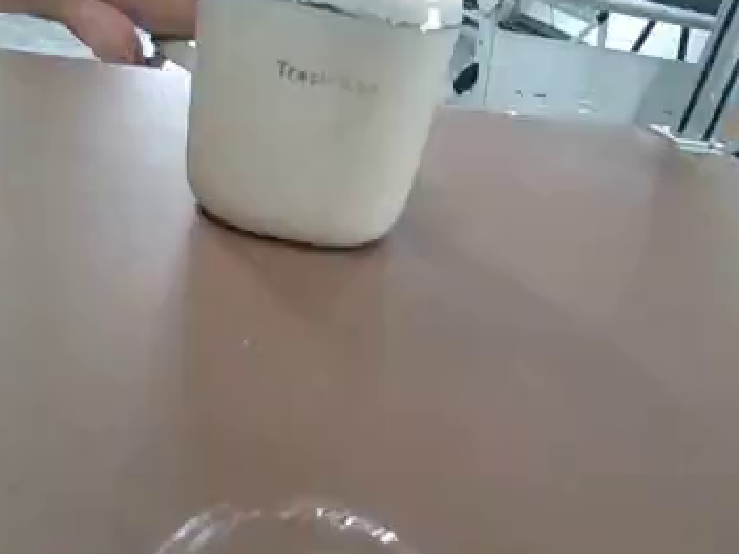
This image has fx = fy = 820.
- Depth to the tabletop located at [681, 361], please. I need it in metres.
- 0.418 m
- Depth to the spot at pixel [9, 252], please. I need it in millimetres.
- 369 mm
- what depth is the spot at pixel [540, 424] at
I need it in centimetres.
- 33.8 cm
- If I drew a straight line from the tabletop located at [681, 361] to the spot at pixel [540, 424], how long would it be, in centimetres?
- 12.1 cm
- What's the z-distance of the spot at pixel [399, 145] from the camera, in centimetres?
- 42.3 cm
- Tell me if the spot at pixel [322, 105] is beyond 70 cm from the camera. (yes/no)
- No
